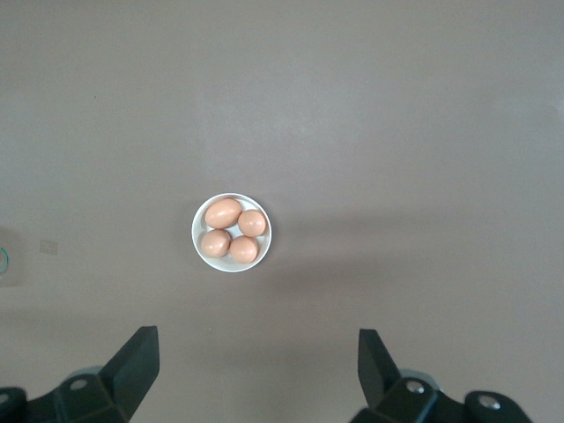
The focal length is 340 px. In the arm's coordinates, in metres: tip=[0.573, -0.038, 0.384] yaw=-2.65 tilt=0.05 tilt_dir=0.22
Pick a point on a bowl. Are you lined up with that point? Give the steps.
Bowl: at (224, 263)
Where the gripper would land: (286, 225)
Gap right in the picture ≈ -0.093 m
Gap up in the picture ≈ -0.053 m
Picture right, in the arm's axes = (cos(yaw), sin(yaw)) = (cos(-2.65), sin(-2.65)) = (-0.882, -0.472)
Picture up, in the arm's axes = (-sin(yaw), cos(yaw)) = (0.472, -0.882)
Move = gap right × picture right + gap up × picture up = -0.093 × (-0.882, -0.472) + (-0.053) × (0.472, -0.882) = (0.057, 0.091) m
Target = tip + move = (0.573, -0.038) + (0.057, 0.091) = (0.630, 0.053) m
Distance to move = √(0.057² + 0.091²) = 0.107 m
Lined up (within 0.02 m)? 0.107 ≥ 0.02, so no
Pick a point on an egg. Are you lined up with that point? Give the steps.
Egg: at (222, 215)
Where the gripper would land: (286, 225)
Gap right in the picture ≈ -0.093 m
Gap up in the picture ≈ 0.021 m
Picture right, in the arm's axes = (cos(yaw), sin(yaw)) = (cos(-2.65), sin(-2.65)) = (-0.882, -0.472)
Picture up, in the arm's axes = (-sin(yaw), cos(yaw)) = (0.472, -0.882)
Move = gap right × picture right + gap up × picture up = -0.093 × (-0.882, -0.472) + 0.021 × (0.472, -0.882) = (0.092, 0.025) m
Target = tip + move = (0.573, -0.038) + (0.092, 0.025) = (0.665, -0.013) m
Distance to move = √(0.092² + 0.025²) = 0.095 m
Lined up (within 0.02 m)? 0.095 ≥ 0.02, so no
